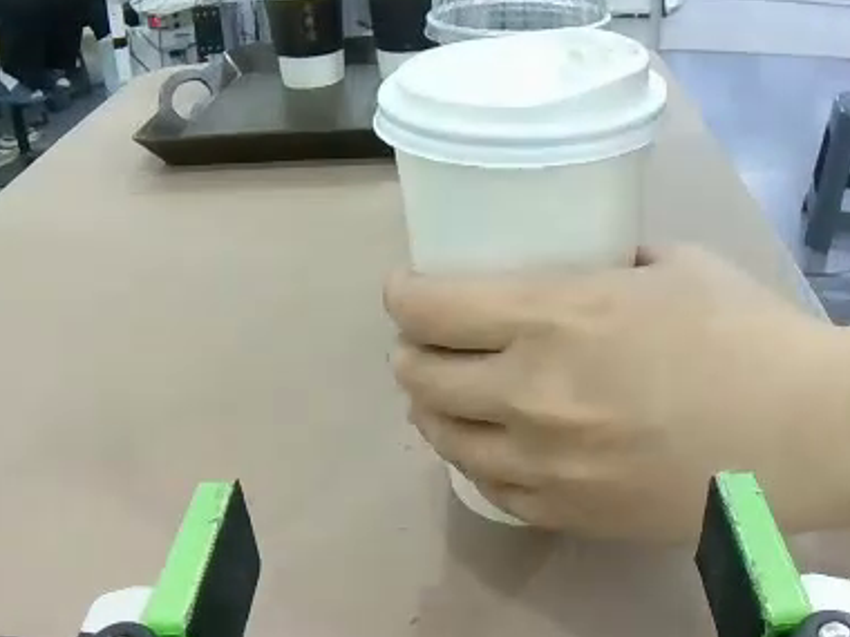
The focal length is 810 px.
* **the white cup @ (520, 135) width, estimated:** 0.071 m.
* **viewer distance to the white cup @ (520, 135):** 0.205 m.
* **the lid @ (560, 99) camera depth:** 0.206 m.
